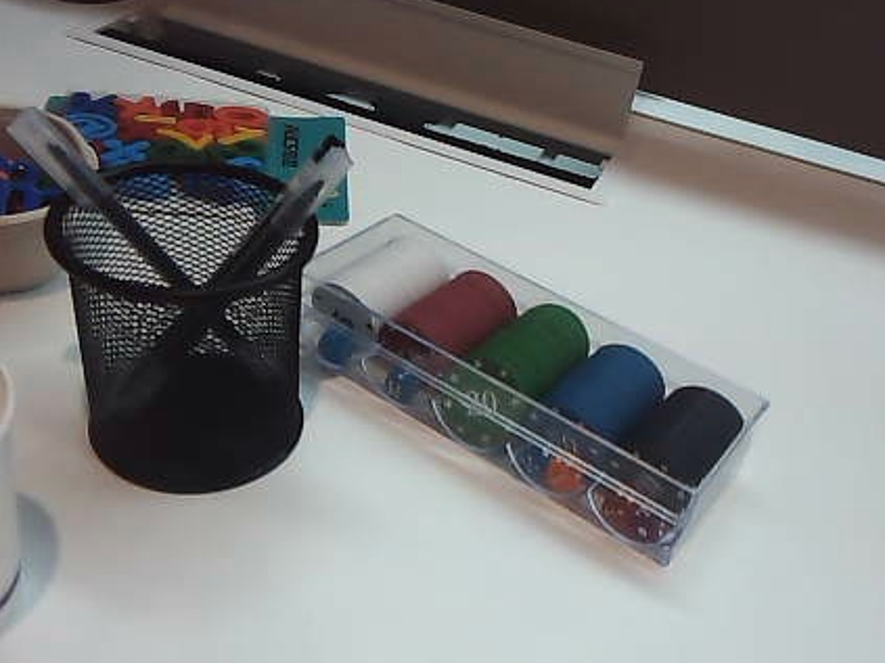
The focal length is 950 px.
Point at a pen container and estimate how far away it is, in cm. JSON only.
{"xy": [189, 360], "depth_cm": 32.8}
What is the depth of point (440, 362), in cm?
40.0
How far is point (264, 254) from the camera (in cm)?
35.0
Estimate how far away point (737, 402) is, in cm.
40.2
